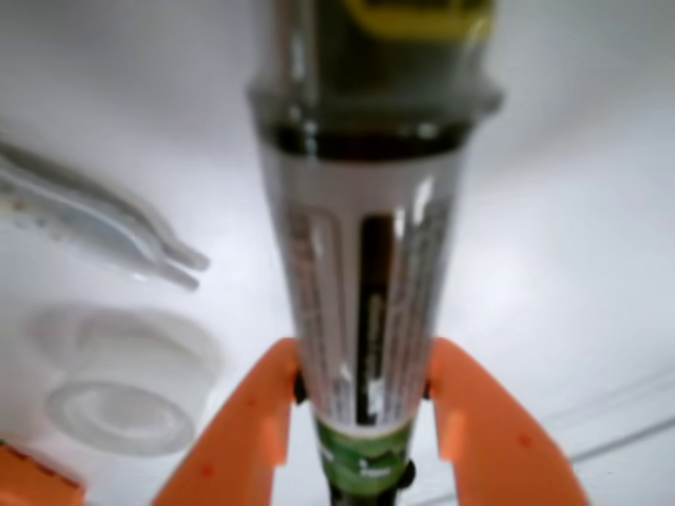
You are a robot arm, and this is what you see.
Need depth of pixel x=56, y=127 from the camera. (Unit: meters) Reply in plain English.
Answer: The range from the camera to pixel x=56, y=127 is 0.075 meters.
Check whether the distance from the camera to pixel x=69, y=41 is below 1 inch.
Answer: nope
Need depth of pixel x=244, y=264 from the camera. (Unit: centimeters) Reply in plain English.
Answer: The camera is separated from pixel x=244, y=264 by 9.6 centimeters.
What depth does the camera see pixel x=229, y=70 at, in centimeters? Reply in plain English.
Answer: Measured from the camera, pixel x=229, y=70 is 6.8 centimeters away.
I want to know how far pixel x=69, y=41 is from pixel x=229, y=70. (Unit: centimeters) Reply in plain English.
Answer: The distance separating pixel x=69, y=41 and pixel x=229, y=70 is roughly 2.9 centimeters.
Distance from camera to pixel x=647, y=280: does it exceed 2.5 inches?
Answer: yep
